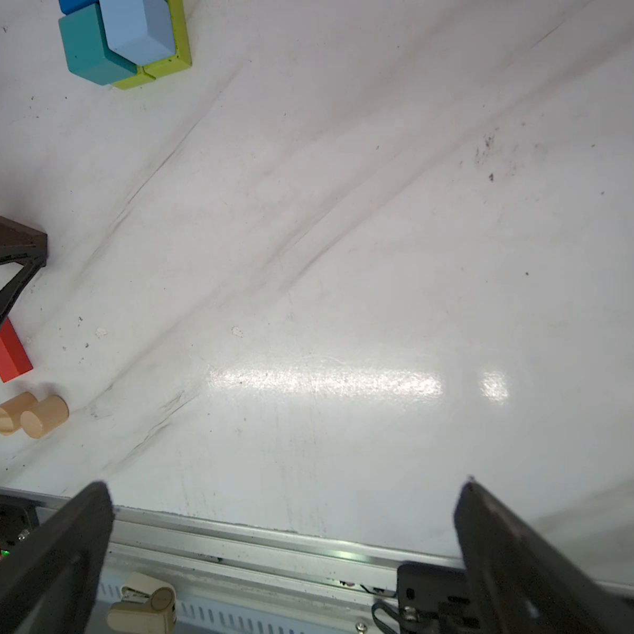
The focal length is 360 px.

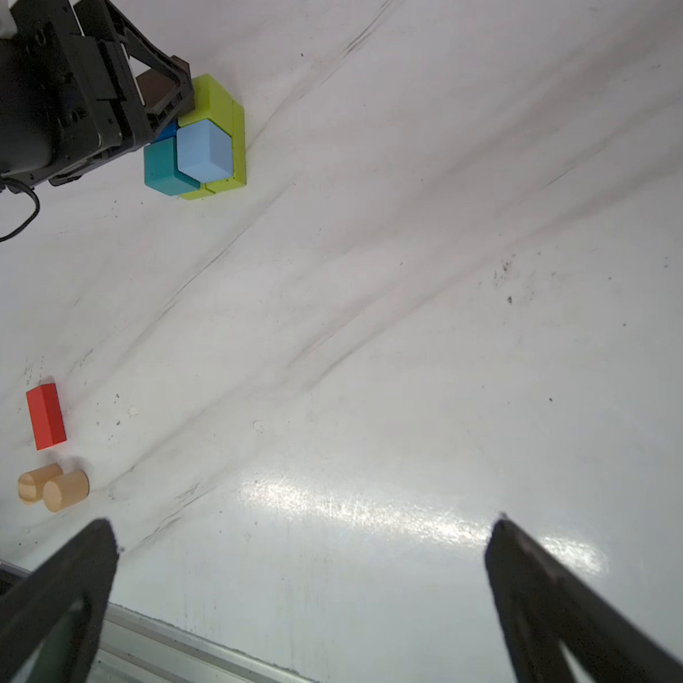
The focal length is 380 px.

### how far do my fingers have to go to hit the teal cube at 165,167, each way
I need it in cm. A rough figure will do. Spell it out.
Left: ten centimetres, up: six centimetres and forward: twenty-five centimetres.

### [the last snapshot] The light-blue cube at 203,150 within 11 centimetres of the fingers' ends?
No.

